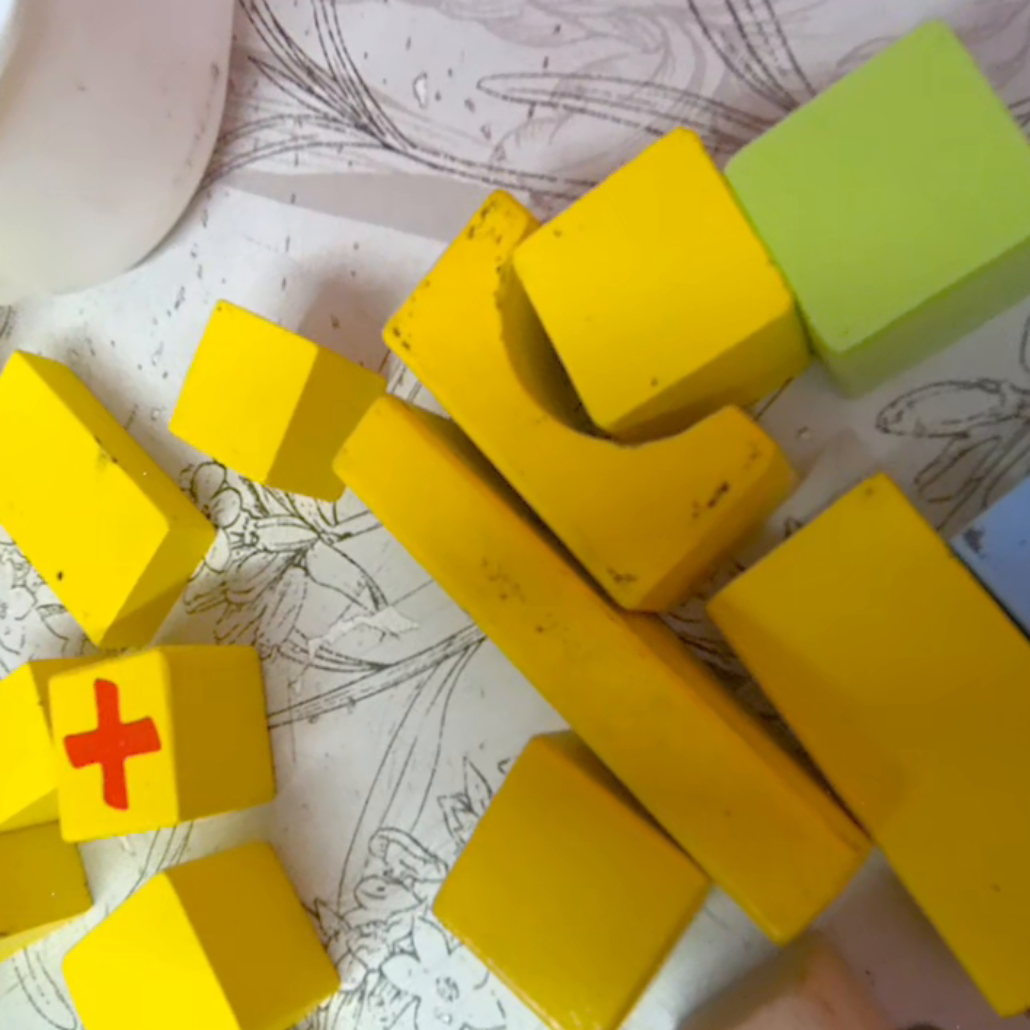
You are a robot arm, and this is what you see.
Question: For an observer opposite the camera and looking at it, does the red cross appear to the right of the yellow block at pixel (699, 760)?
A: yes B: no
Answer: A

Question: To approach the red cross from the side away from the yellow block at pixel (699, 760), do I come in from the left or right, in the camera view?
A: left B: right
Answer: A

